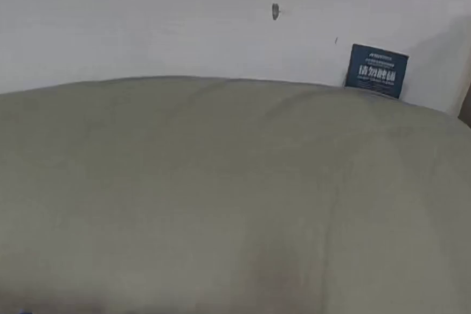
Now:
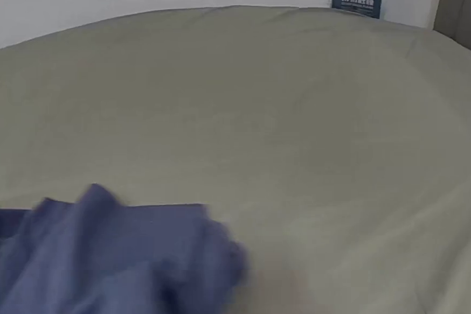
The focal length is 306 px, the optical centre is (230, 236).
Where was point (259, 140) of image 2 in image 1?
out of view
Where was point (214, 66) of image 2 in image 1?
[171, 230]
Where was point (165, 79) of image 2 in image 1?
[109, 249]
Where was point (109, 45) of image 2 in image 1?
[74, 145]
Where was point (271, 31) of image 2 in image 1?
[261, 145]
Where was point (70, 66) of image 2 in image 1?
[26, 179]
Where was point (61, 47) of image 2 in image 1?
[32, 127]
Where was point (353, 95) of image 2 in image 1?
[332, 307]
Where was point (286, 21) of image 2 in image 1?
[285, 121]
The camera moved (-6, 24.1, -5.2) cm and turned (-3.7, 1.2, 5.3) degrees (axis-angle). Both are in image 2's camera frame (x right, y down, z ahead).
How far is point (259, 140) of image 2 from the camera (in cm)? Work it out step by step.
Same point in image 1: out of view, so can't triangulate
Depth: about 31.1 cm
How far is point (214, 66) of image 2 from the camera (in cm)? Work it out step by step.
Same point in image 1: (171, 230)
Lens distortion: too large to triangulate
Depth: about 43.4 cm
